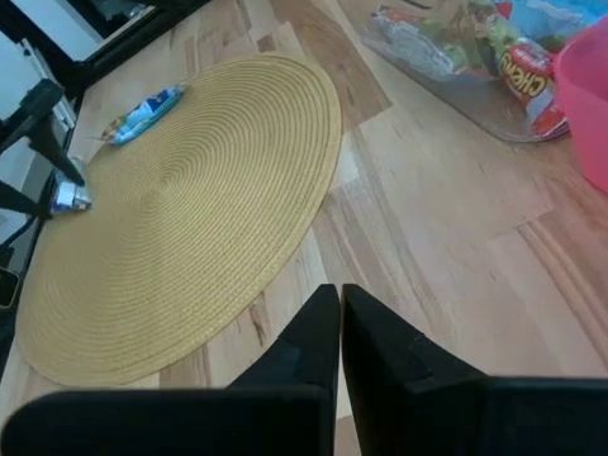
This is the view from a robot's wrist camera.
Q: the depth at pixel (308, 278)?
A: 25.9 centimetres.
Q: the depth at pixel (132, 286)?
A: 33.7 centimetres.
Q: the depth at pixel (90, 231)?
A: 41.9 centimetres.
